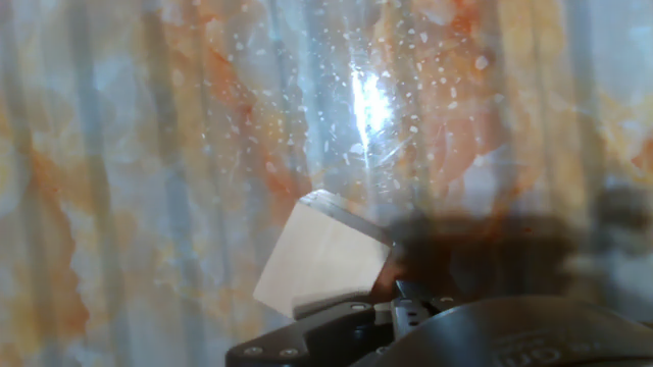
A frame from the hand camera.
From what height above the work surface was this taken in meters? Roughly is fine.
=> 0.25 m.
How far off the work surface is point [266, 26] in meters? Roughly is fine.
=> 0.00 m.
